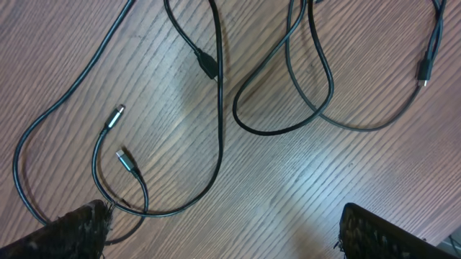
the small connector at pixel (x=116, y=114) lateral position vs fingertips	0.133 m to the left
TCP to the small connector at pixel (x=116, y=114) along tool axis	0.182 m
